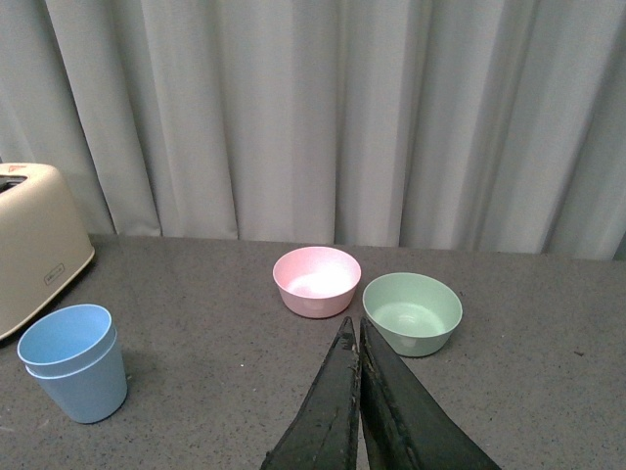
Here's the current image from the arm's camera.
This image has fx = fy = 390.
From where the picture was taken, the spot at pixel <488, 43> is about 513 millimeters away.
The spot at pixel <175, 312> has a depth from the camera of 533 millimeters.
The depth at the spot at pixel <578, 236> is 669 millimeters.
In this image, the depth of the spot at pixel <472, 170> is roughly 609 millimeters.
Out of the spot at pixel <164, 427> and the spot at pixel <610, 48>, closest to the camera is the spot at pixel <164, 427>.
The depth of the spot at pixel <418, 81> is 566 millimeters.
The real-world distance between the spot at pixel <164, 427> and the spot at pixel <610, 48> is approximately 696 millimeters.
